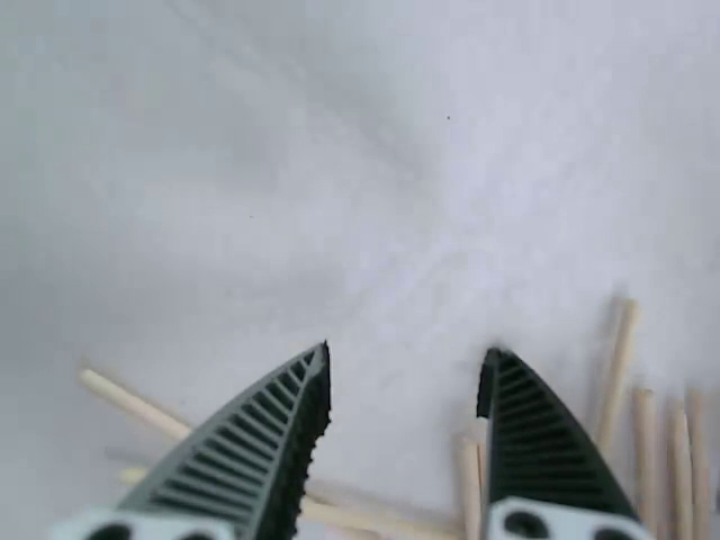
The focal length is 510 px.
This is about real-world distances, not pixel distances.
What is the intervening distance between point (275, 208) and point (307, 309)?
35 mm

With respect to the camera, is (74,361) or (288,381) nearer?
(288,381)

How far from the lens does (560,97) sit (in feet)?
0.509

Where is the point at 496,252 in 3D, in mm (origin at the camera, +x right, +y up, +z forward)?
(45, 6, 167)

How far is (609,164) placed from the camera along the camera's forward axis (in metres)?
0.160

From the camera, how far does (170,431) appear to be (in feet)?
0.589

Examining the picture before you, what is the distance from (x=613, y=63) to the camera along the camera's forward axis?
0.503 ft

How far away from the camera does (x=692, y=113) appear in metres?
0.157

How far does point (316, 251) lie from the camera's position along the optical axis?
165 mm

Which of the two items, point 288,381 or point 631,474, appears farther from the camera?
point 631,474

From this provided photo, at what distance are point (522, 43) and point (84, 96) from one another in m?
0.131

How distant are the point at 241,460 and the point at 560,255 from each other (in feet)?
0.402

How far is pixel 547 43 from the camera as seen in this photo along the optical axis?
0.151m

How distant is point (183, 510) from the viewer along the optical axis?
0.078 metres

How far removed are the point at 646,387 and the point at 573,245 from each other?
0.060m

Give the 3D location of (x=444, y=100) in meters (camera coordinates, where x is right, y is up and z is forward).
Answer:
(0.026, 0.052, 0.155)

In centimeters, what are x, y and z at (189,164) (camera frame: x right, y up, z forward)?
(-5.3, 3.3, 15.7)

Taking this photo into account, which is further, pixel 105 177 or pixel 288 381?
pixel 105 177

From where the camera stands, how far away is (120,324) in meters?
0.169

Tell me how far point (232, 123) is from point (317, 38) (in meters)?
0.036

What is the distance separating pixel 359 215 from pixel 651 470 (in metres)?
0.143
